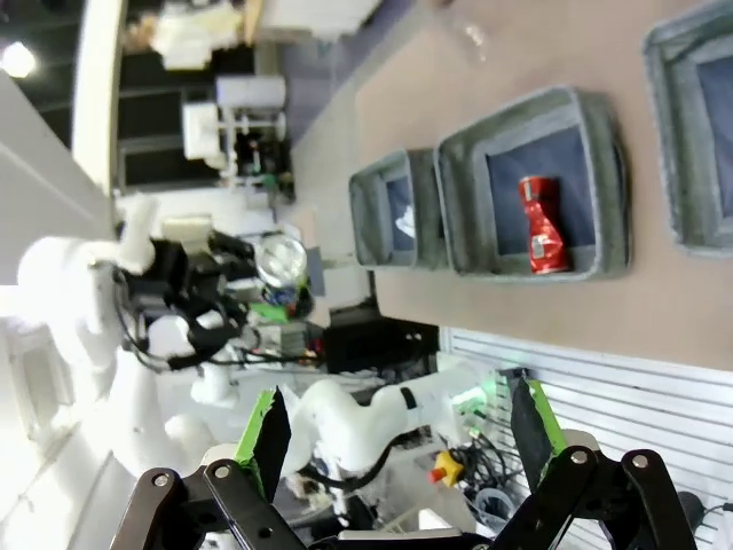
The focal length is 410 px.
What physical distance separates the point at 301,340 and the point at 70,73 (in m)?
5.582

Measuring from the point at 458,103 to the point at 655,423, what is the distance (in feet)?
2.077

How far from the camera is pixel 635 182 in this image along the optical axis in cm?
40.2

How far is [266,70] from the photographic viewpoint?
561.8 centimetres

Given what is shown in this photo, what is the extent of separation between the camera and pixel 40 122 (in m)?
2.437

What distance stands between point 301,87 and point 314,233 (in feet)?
10.458

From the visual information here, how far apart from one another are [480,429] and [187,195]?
5908 millimetres

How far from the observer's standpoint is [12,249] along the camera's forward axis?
2.008 m

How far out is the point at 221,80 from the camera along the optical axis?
4707mm

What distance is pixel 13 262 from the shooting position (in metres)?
2.013

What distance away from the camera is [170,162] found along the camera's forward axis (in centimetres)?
562.7

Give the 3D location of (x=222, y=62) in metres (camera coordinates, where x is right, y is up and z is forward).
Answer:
(-2.250, 3.558, 5.768)

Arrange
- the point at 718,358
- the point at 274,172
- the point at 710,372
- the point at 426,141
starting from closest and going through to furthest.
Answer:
the point at 718,358 → the point at 710,372 → the point at 426,141 → the point at 274,172

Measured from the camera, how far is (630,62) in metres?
0.366

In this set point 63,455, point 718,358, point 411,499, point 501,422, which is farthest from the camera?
point 411,499

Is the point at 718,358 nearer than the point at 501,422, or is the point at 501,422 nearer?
the point at 718,358

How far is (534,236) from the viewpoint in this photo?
50.7cm

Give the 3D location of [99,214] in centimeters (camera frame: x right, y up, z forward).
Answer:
(-332.3, 89.4, 448.6)

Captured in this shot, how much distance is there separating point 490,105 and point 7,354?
2622 millimetres

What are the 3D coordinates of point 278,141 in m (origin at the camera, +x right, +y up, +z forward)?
(-1.142, 1.935, 5.320)

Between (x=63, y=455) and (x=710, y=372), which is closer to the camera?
(x=710, y=372)

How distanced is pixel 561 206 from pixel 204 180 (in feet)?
20.224

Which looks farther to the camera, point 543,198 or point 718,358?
point 543,198
